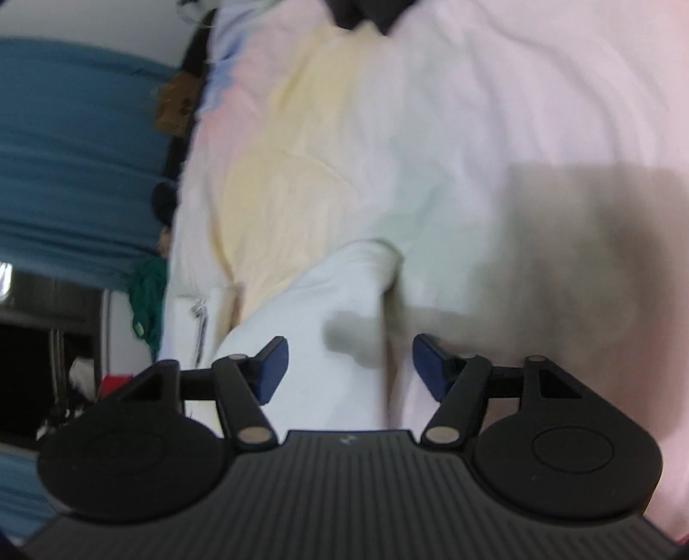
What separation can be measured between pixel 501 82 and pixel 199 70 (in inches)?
65.16

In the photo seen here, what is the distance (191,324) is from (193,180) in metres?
0.301

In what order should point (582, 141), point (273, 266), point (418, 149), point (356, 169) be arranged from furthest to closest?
point (273, 266) → point (356, 169) → point (418, 149) → point (582, 141)

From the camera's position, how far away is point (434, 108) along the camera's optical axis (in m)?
0.198

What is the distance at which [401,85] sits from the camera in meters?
0.225

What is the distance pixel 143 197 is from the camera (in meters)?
1.434

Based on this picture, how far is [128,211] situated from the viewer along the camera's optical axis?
138.3cm

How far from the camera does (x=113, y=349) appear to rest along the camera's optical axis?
1.378 metres

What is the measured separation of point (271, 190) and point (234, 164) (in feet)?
0.473

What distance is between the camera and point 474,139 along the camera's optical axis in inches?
6.74

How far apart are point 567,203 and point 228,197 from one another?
442 mm

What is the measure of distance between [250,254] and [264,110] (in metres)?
0.217

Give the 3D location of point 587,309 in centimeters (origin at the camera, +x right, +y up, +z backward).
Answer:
(11.3, -1.9, -12.4)

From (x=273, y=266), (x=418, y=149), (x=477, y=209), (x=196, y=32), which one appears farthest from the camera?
(x=196, y=32)

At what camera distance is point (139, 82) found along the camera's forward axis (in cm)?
132.0

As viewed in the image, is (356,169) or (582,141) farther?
(356,169)

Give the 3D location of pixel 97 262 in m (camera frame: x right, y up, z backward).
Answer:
(-1.289, 0.039, -1.264)

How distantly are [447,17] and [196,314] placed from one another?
52.2 cm

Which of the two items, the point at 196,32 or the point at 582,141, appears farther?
the point at 196,32

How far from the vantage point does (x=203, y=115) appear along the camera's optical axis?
26.34 inches

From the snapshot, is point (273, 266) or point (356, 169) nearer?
point (356, 169)

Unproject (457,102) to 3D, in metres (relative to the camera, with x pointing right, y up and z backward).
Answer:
(0.069, 0.109, -0.183)

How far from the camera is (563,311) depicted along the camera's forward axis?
132 millimetres
